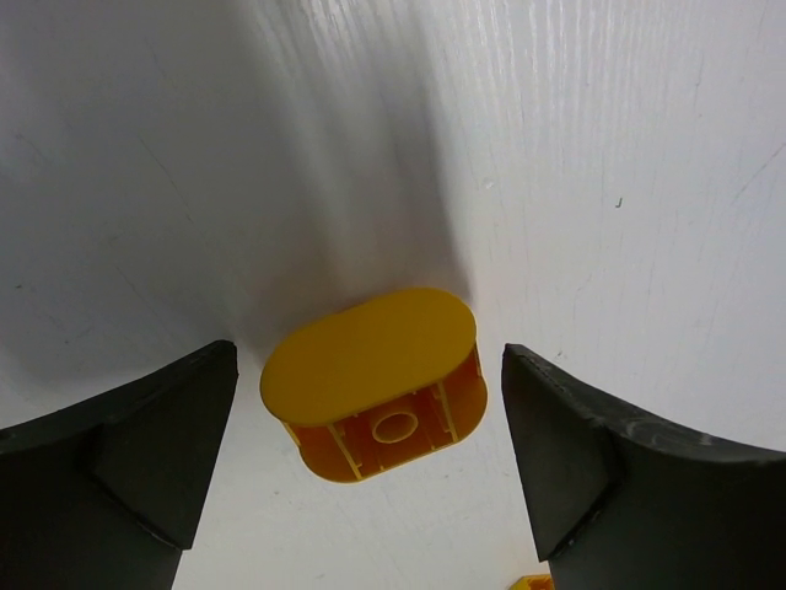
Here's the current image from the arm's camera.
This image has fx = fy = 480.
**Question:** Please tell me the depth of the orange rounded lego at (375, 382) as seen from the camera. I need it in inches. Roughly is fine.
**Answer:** About 5 in from the camera.

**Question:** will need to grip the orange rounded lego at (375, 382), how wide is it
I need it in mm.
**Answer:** 55 mm

